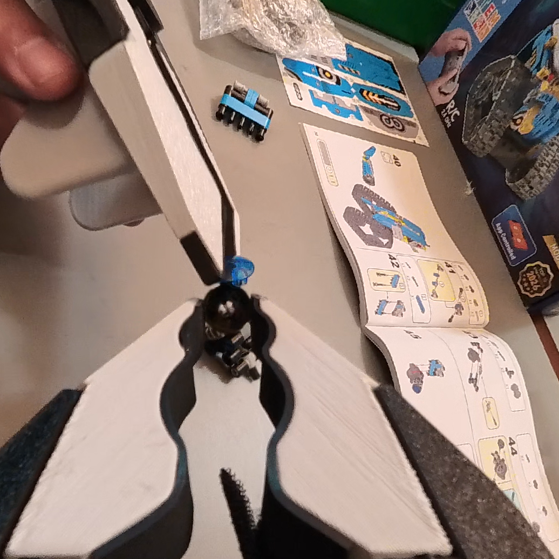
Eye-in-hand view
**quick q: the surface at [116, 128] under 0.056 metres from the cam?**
no

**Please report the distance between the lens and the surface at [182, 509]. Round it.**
0.07 metres

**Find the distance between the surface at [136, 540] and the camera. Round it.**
0.06 metres

